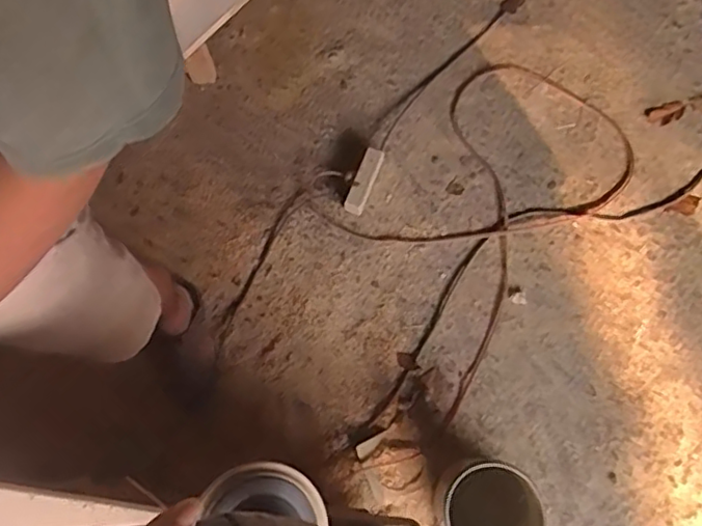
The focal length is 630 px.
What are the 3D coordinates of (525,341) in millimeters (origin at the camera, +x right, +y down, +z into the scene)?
(395, 177, 1451)

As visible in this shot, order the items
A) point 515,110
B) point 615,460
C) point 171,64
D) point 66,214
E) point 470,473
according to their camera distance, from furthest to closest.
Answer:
point 515,110, point 615,460, point 470,473, point 66,214, point 171,64

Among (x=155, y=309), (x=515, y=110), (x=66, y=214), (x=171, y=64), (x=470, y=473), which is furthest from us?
(x=515, y=110)

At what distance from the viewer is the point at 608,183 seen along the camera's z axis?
154.5 cm

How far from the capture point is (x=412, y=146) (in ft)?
5.188

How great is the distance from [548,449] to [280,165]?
90.3 centimetres

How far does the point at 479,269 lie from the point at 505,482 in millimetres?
487

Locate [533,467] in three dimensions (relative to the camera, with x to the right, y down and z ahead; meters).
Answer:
(0.387, 0.434, 1.380)

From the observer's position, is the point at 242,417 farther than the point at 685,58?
No

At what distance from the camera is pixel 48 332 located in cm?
70.5

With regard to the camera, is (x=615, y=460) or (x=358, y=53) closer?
(x=615, y=460)

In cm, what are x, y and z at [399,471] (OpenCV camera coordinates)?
(10.1, 43.9, 135.6)

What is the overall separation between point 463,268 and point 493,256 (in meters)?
0.075

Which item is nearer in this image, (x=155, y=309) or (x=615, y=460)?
(x=155, y=309)

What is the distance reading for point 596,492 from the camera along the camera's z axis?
1353 millimetres

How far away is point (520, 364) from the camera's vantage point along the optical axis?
56.55 inches

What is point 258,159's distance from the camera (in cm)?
158.7

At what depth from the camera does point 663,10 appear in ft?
5.549

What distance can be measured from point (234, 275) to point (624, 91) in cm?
110.6

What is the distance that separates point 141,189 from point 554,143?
1043 millimetres

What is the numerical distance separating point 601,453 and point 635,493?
0.314 feet

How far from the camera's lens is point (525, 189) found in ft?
5.076

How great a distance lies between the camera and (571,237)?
1.509m
